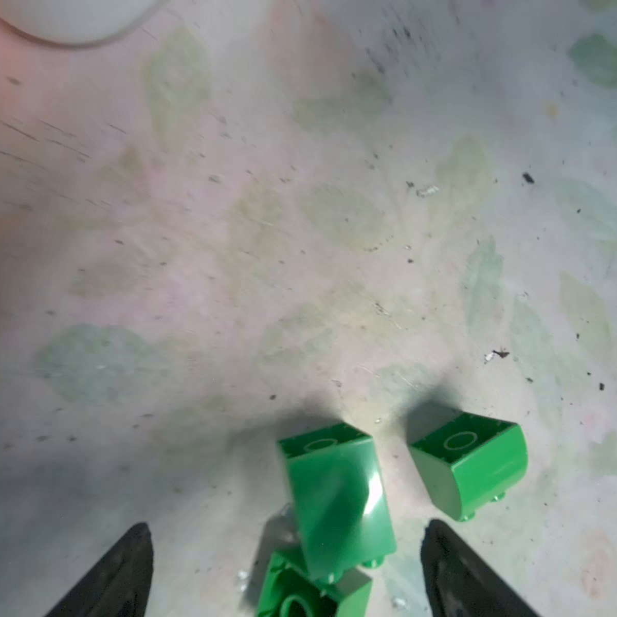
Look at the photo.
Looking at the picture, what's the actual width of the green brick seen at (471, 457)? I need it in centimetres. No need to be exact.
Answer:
About 4 centimetres across.
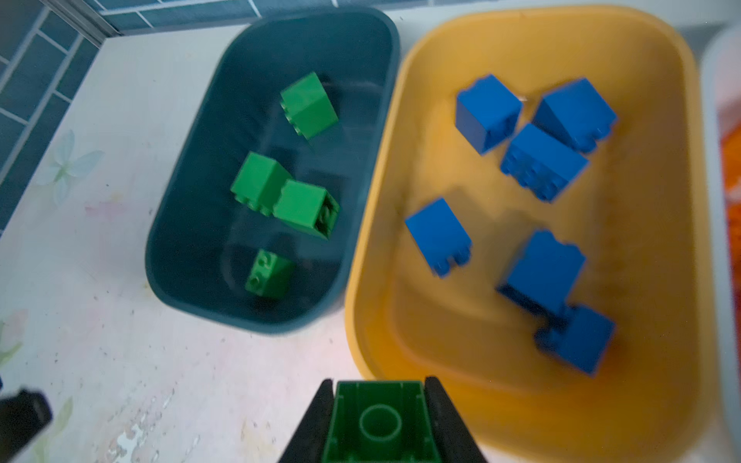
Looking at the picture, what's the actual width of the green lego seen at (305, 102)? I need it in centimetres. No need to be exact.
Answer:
About 4 centimetres across.
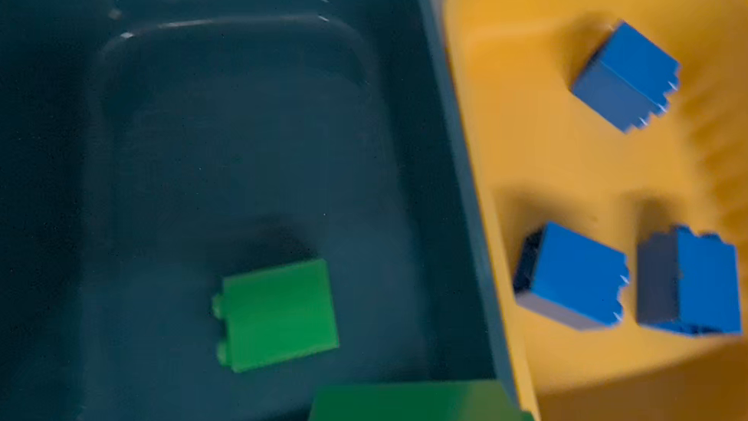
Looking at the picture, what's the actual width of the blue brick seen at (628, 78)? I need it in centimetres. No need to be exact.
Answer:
About 5 centimetres across.
